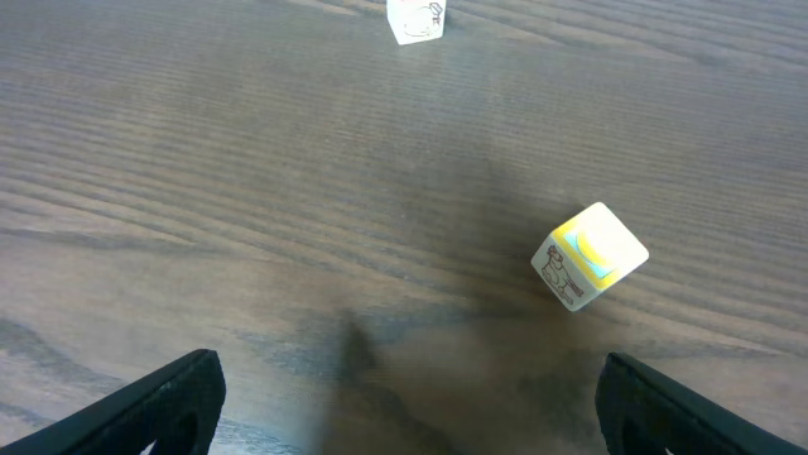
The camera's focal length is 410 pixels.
Q1. Would the tool's pointing direction hit within 1 inch of the white block at 590,253?
A1. No

Q2. Moving forward 4.5 inches along where it's aimed, does the hand stay short of the white block at 590,253?
A2. No

